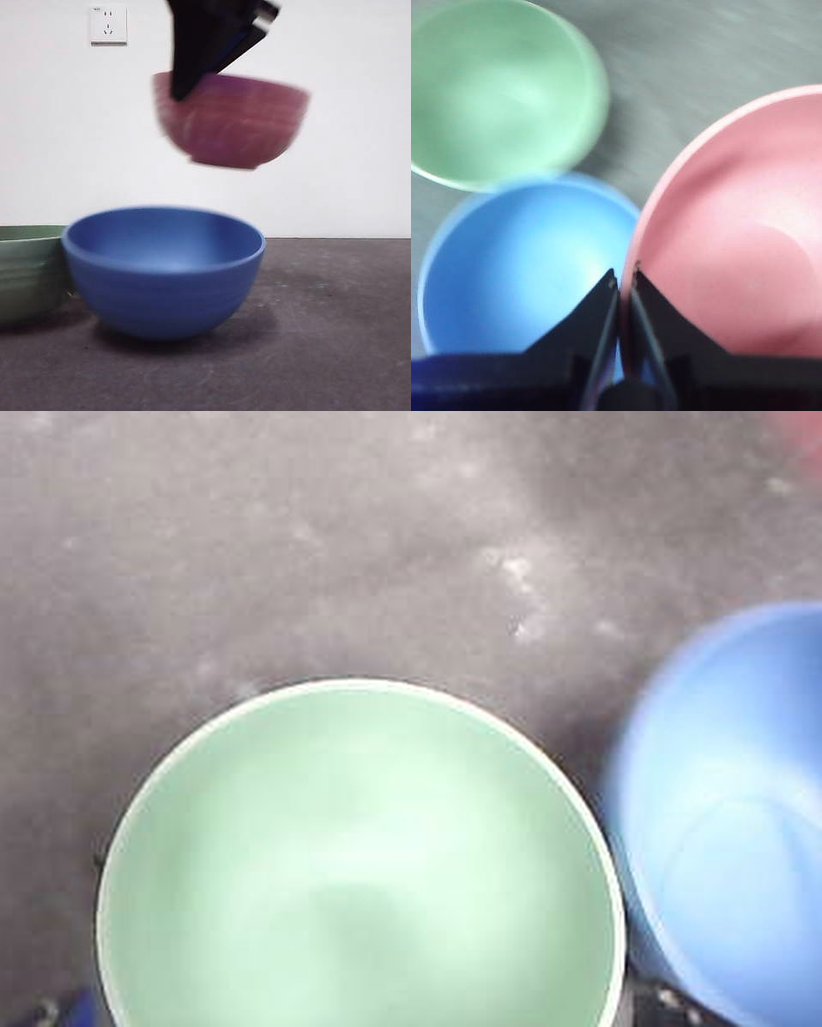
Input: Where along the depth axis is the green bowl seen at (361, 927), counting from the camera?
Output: 38.6 cm.
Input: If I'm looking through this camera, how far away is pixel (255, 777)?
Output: 36.2 cm.
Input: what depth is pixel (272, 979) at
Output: 37.4 cm.
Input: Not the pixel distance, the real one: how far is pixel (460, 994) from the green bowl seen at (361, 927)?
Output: 4.2 cm.
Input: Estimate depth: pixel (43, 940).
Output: 38.1 cm.
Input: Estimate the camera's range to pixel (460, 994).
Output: 37.1 cm.
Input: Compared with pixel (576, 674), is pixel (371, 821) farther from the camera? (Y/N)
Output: N.
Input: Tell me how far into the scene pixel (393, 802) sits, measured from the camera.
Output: 38.2 cm.
